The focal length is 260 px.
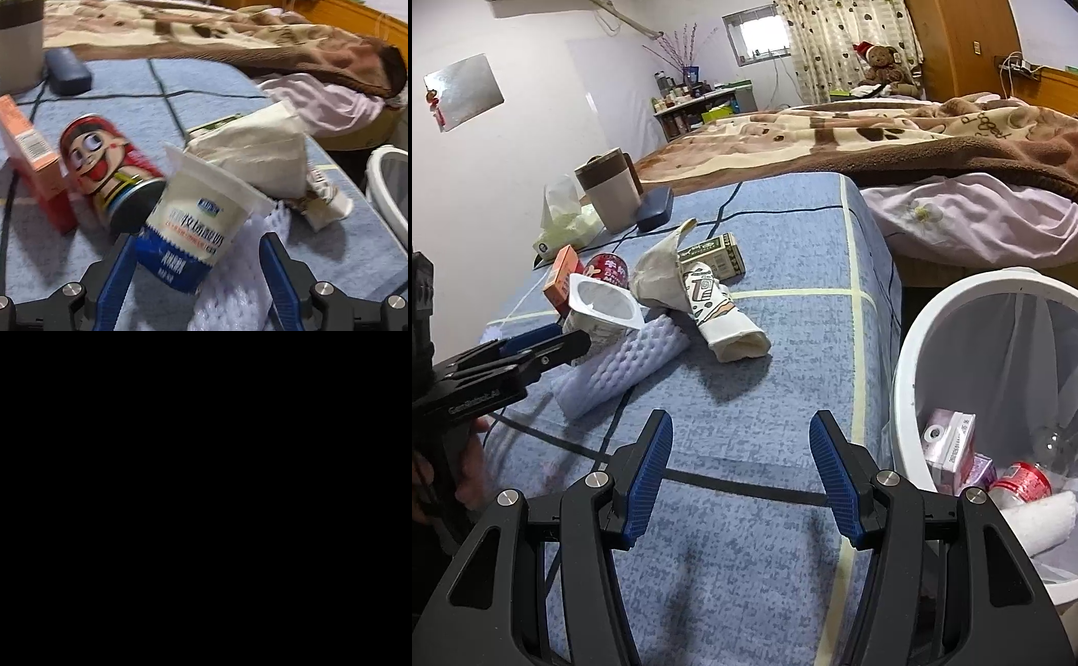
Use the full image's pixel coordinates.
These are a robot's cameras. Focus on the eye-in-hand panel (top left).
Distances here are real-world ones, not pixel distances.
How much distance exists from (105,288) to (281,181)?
132mm

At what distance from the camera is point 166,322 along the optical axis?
0.415 feet

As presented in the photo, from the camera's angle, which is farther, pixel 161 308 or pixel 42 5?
pixel 42 5

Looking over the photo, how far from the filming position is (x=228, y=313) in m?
0.114

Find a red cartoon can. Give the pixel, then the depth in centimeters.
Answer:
[108, 167], 14.5 centimeters

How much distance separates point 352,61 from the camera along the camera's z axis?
0.832 m

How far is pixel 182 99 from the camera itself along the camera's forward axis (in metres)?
0.320

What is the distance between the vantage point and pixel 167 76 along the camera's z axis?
1.203 ft

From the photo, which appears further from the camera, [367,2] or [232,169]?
[367,2]

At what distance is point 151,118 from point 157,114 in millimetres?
10

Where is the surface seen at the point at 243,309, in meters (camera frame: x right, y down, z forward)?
(0.020, 0.073, 0.118)

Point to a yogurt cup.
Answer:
(204, 222)

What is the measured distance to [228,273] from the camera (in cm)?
13.2

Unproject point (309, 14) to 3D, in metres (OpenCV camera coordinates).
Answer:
(0.821, -1.176, 1.661)

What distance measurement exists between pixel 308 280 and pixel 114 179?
0.110 metres

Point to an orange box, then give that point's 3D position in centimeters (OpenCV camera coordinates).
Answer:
(31, 152), at (-9.5, -0.7, 12.2)

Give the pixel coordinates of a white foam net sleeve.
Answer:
[238,301]

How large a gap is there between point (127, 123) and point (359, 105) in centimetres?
75.1

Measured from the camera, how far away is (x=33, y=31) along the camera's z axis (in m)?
0.254

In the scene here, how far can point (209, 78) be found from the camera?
0.395 meters

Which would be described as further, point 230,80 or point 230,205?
point 230,80
